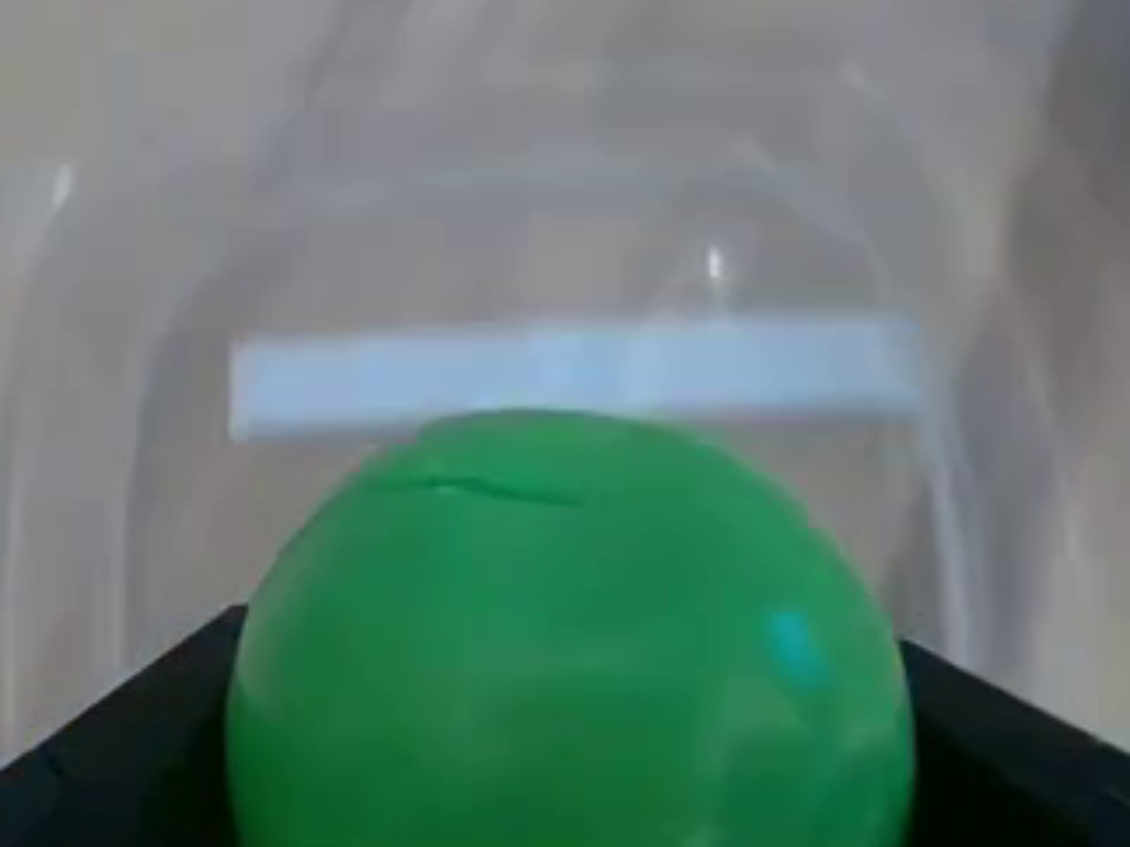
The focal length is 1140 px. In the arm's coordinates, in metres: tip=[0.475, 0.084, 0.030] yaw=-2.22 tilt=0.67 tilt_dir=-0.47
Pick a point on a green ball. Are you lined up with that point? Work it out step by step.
Green ball: at (565, 747)
Spot straight below the gripper: (545, 656)
Error right in the picture: about 0.003 m
Error up in the picture: about -0.012 m
Picture right, in the arm's axes = (cos(yaw), sin(yaw)) = (cos(-2.22), sin(-2.22)) = (-0.605, -0.797)
Picture up, in the arm's axes = (-sin(yaw), cos(yaw)) = (0.797, -0.605)
Move = error right * picture right + error up * picture up = 0.003 * (-0.605, -0.797) + (-0.012) * (0.797, -0.605) = (-0.011, 0.005) m
Target = tip + move = (0.475, 0.084) + (-0.011, 0.005) = (0.464, 0.089) m
Length of the move = sqrt((-0.011)^2 + 0.005^2) = 0.012 m
Lined up (within 0.02 m)? 0.012 < 0.02, so yes
